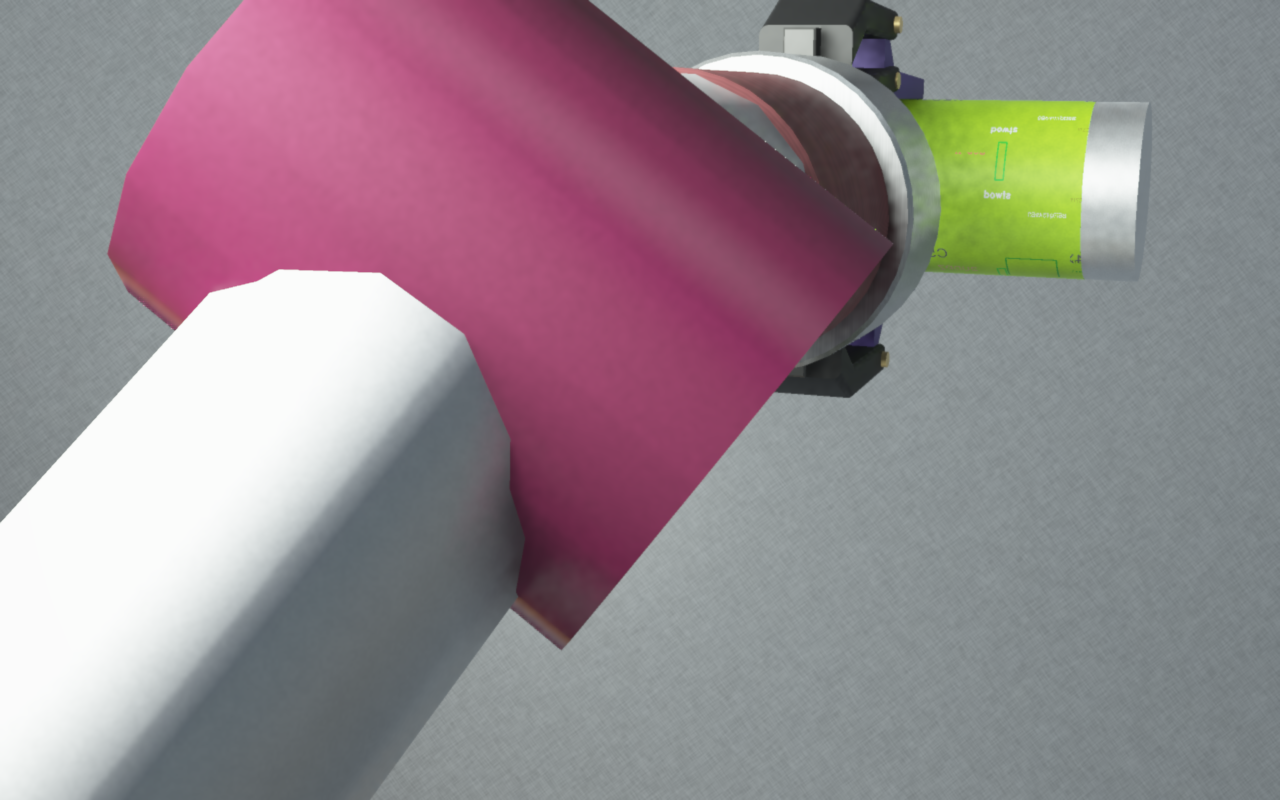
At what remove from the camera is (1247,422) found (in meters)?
1.45

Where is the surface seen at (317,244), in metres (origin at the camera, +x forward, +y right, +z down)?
(0.220, -0.043, -0.021)

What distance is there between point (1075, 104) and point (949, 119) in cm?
3.7

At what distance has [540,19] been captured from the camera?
22.9 cm

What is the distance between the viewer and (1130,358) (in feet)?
4.77

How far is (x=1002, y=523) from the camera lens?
1.44 metres

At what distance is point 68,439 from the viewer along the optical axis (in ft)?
4.75

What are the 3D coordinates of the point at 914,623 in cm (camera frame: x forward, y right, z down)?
(143.4, 24.1, 19.6)

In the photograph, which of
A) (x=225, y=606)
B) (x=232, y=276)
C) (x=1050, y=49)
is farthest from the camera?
(x=1050, y=49)

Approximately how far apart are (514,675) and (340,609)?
1.25 meters

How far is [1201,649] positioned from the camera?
1.43 metres

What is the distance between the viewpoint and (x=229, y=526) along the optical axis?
0.663 feet

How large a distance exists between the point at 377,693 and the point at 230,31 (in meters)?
0.09

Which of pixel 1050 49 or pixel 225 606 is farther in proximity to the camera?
pixel 1050 49

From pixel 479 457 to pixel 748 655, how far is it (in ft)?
4.07

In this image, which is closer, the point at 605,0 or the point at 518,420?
the point at 518,420

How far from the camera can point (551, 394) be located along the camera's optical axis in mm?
216

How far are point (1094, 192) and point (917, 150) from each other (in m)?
0.10

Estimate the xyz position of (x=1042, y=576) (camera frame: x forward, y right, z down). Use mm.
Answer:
(1437, 355, 155)

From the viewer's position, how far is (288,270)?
8.74 inches

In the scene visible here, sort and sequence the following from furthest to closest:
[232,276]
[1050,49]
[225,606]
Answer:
1. [1050,49]
2. [232,276]
3. [225,606]

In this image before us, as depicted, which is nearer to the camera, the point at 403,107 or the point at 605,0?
the point at 403,107

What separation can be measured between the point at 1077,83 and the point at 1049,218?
1.07 m
